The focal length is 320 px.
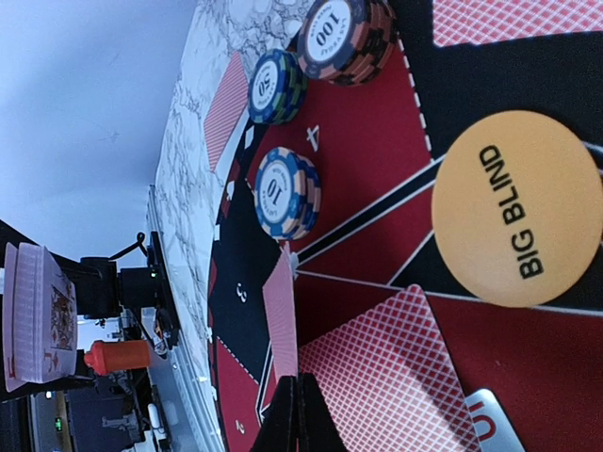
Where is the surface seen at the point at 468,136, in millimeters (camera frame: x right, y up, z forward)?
(47, 24, 77)

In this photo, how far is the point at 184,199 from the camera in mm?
351

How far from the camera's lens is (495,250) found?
72 millimetres

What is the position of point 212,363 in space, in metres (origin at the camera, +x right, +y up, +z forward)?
(-0.073, -0.126, 0.268)

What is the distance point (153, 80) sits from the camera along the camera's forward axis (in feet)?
1.542

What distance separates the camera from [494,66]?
0.232 ft

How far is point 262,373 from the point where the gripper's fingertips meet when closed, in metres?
0.103

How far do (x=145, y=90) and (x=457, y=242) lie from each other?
1.781 feet

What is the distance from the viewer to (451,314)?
0.279ft

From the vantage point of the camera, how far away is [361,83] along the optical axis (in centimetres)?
11.4

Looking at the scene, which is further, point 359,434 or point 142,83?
point 142,83

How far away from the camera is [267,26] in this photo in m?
0.189

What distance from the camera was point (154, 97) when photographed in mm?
493

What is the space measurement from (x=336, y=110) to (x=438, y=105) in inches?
1.96

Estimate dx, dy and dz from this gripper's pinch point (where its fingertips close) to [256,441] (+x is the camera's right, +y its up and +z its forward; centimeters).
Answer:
(-0.9, 0.4, -3.3)

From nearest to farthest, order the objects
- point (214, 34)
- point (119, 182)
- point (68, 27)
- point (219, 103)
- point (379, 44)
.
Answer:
point (379, 44), point (219, 103), point (214, 34), point (68, 27), point (119, 182)

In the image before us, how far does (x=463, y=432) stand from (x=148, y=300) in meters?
0.451

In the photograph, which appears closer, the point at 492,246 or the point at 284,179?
the point at 492,246

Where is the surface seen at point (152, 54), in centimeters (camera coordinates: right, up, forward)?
(-22.7, 27.1, 43.9)

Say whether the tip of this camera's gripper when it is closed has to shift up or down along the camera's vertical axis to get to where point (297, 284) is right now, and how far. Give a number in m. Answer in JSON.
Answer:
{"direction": "up", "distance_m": 0.023}

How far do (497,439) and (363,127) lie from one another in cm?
11.5

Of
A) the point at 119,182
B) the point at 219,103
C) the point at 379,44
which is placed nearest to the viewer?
the point at 379,44

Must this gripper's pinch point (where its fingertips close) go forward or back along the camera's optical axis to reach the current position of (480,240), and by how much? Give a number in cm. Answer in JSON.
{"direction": "back", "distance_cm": 1.9}

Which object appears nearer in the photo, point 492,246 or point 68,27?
point 492,246

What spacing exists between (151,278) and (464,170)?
45.6 cm

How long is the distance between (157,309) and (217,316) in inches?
9.54

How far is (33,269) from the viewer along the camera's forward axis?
0.112m
